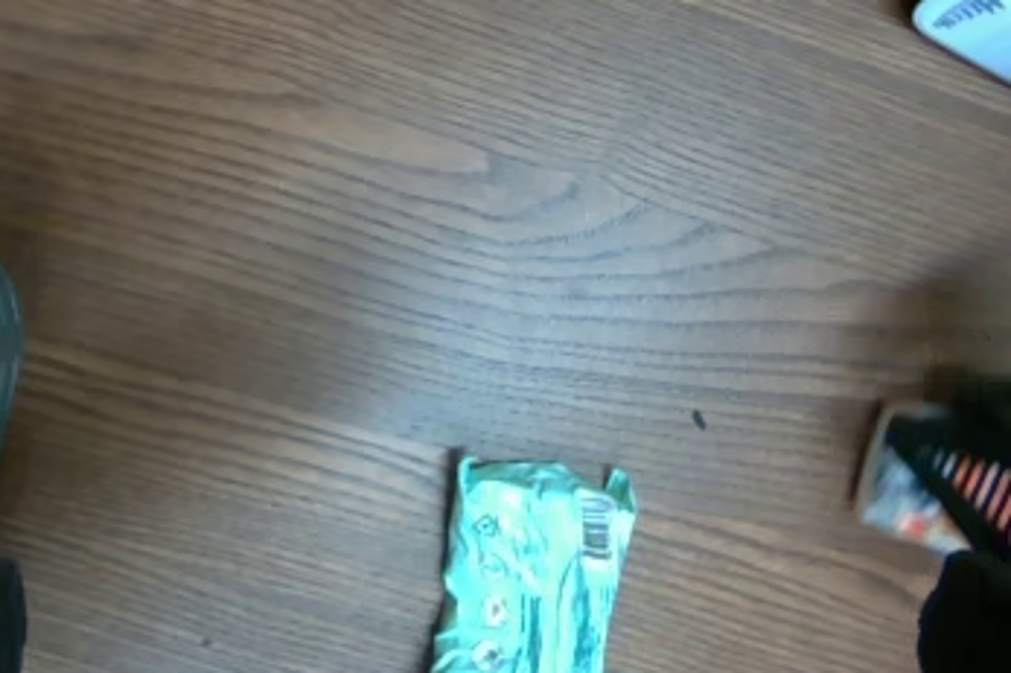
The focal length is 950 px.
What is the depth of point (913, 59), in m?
0.429
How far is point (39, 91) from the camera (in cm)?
37.0
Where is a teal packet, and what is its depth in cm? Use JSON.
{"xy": [537, 522], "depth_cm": 37.1}
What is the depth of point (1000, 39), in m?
0.402
